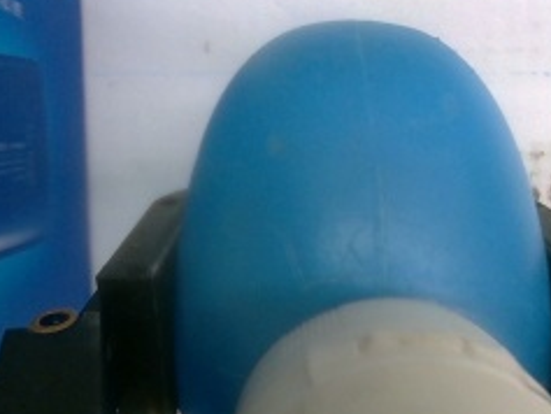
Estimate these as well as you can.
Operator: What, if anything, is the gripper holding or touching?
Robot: The gripper appears to be holding a rounded blue container with a whitish cap.
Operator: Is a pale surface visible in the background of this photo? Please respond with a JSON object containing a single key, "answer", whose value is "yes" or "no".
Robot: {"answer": "yes"}
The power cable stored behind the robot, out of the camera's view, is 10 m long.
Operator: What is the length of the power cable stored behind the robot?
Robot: The cable is 10 m long.
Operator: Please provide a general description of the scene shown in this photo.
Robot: A smooth, rounded blue container with a whitish cap fills most of the view, with dark gripper parts on either side of it. Behind it is a pale surface with some small marks. A blue panel or package with faint markings stands at the left edge.
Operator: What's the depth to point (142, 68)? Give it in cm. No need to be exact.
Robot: 24 centimeters
